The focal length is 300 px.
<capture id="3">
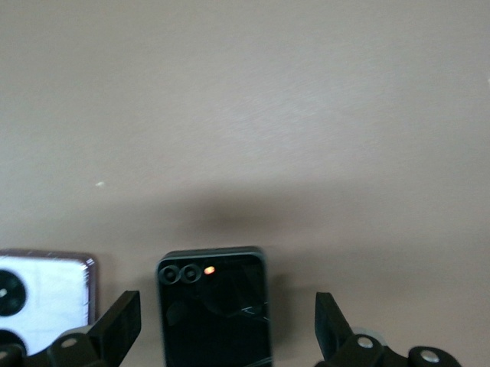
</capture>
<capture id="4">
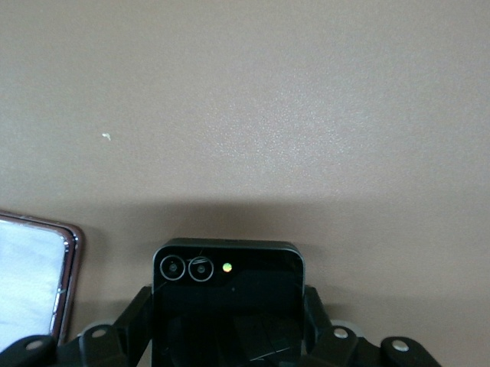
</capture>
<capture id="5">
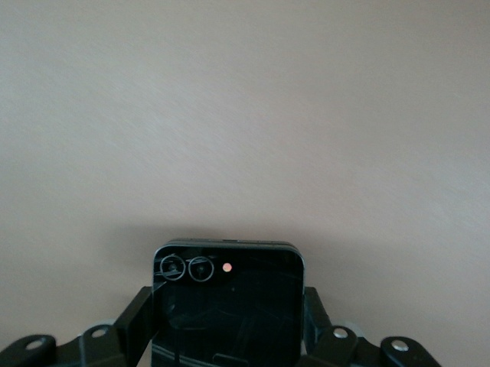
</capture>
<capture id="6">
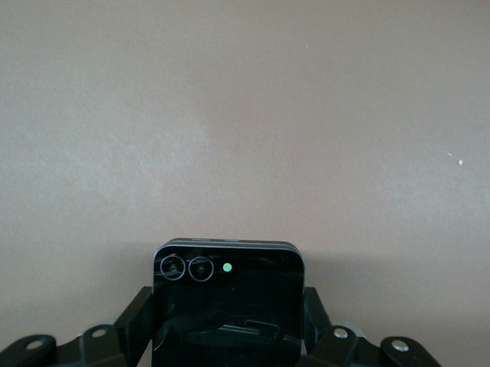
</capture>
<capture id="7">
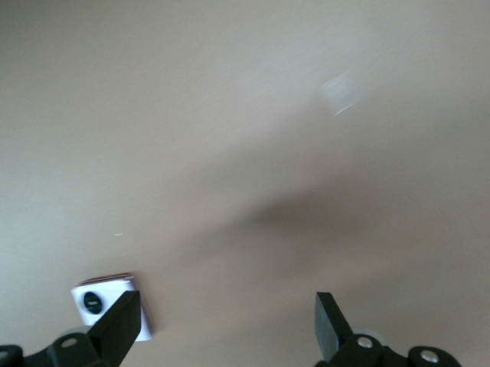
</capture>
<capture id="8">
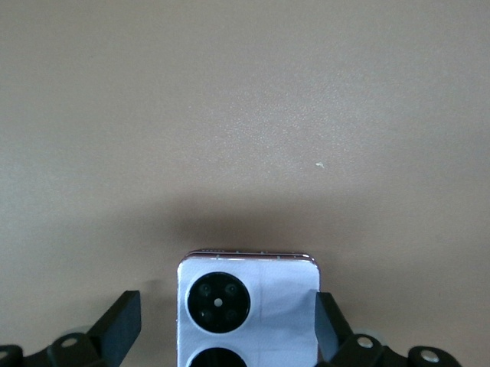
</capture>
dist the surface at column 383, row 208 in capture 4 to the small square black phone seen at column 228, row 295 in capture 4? About 8.8 cm.
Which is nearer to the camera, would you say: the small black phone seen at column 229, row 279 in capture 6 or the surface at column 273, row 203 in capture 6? The small black phone seen at column 229, row 279 in capture 6.
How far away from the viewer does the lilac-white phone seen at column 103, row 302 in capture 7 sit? About 34.8 cm.
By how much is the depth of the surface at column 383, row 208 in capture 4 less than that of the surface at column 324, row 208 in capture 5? 5.0 cm.
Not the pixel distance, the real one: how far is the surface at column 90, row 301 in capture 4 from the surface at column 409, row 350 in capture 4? About 14.7 cm.
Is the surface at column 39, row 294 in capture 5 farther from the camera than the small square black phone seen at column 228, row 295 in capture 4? Yes.
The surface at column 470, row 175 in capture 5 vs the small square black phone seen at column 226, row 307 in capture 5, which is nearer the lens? The small square black phone seen at column 226, row 307 in capture 5.
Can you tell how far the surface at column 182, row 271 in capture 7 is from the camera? About 34.0 cm.
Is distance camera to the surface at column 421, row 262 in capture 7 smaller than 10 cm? No.
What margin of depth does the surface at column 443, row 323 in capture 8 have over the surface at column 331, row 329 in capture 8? About 4.3 cm.
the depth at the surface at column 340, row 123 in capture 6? About 21.1 cm.
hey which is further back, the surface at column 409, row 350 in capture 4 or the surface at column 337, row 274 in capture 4 The surface at column 337, row 274 in capture 4.
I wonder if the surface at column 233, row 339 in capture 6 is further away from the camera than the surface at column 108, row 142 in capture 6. No.
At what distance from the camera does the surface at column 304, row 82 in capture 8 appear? About 16.2 cm.
